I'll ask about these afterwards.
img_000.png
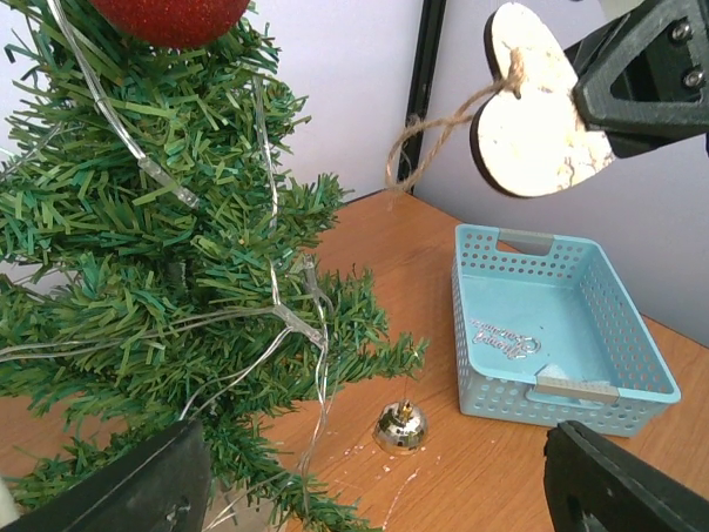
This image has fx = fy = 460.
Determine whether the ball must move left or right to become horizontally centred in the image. right
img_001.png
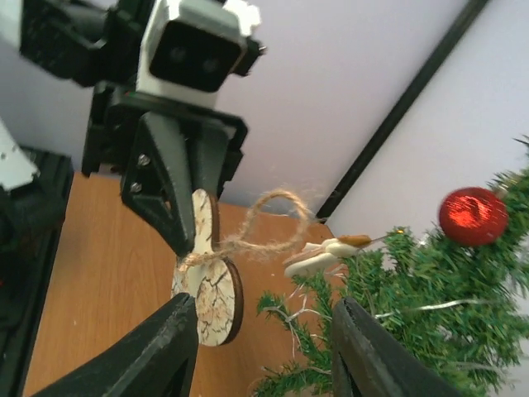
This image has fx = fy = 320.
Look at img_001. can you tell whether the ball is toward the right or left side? right
